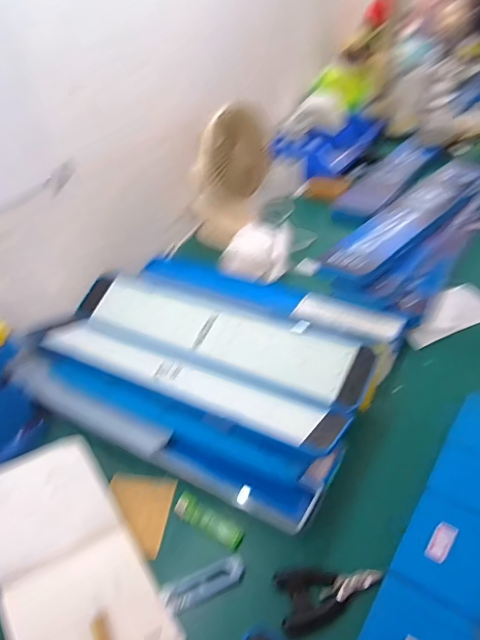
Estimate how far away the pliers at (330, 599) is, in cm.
38.4
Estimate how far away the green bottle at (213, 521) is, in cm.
44.2
